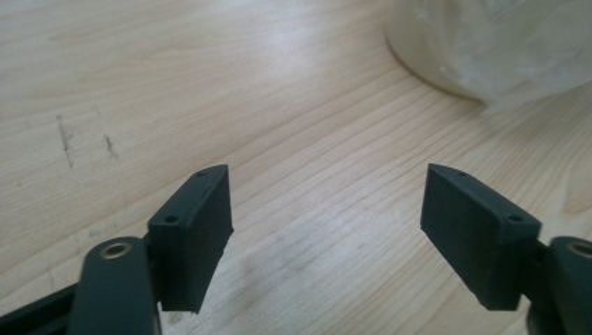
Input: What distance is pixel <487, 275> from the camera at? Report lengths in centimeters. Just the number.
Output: 7.3
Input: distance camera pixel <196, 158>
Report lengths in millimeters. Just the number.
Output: 170
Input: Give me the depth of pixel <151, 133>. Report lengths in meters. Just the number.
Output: 0.178
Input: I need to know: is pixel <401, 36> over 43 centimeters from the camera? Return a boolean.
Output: false
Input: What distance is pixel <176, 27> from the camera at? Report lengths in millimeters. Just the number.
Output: 233
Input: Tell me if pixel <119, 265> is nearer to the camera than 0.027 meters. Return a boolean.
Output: false
